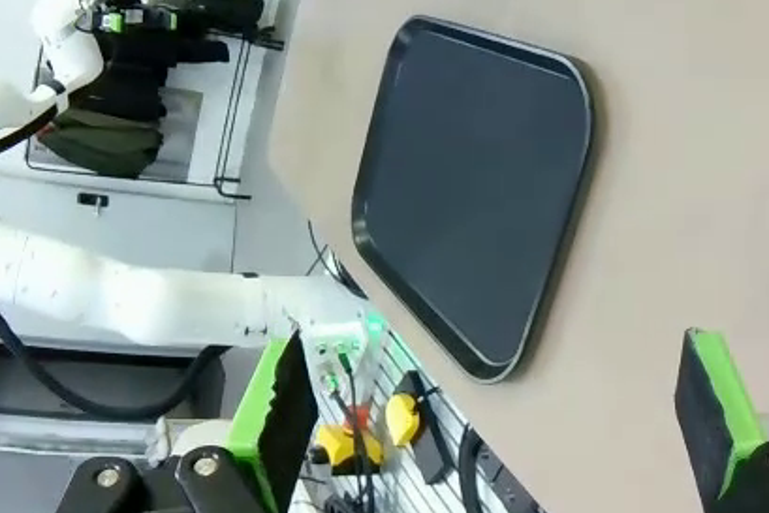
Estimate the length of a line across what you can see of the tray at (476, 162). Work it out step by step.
True size ≈ 26.4 cm
Opposite edges: (430, 332), (507, 39)
Size in the image = sqrt((507 - 430)^2 + (332 - 39)^2) = 303 px
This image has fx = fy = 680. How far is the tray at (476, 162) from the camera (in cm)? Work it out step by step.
Depth = focal length * true size / size in the image = 680 * 26.4 / 303 = 59.2 cm
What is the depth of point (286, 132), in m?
1.041
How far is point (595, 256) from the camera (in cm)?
45.3
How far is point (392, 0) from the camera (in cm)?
77.5
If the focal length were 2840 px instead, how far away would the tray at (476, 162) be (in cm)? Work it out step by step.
Depth = focal length * true size / size in the image = 2840 * 26.4 / 303 = 247.4 cm
